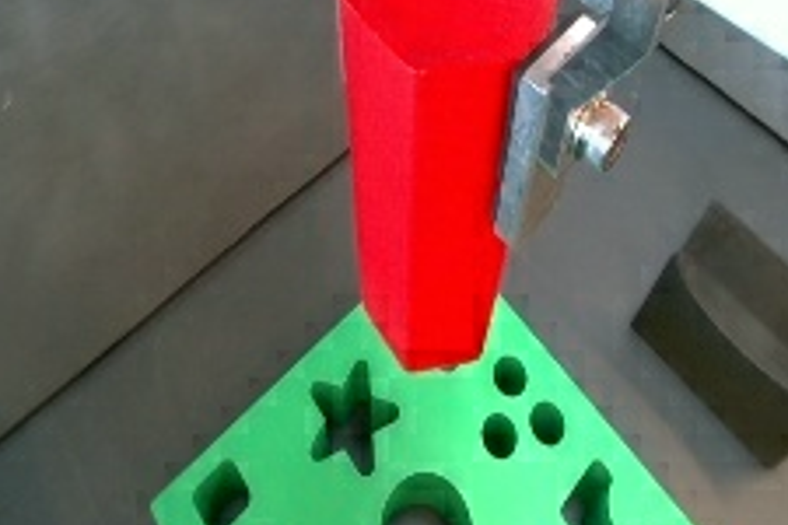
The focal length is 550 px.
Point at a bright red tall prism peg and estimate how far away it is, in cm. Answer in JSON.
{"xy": [425, 141], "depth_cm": 12.1}
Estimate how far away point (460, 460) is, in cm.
32.7
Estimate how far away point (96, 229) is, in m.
0.383
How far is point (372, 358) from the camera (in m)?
0.353
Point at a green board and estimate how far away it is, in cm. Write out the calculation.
Location: (530, 519)
Edge pixels: (162, 493), (663, 493)
Apparent size = 663 - 162 = 501 px
Physical size ~ 29.3 cm
Depth = focal length * physical size / apparent size = 550 * 29.3 / 501 = 32.2 cm
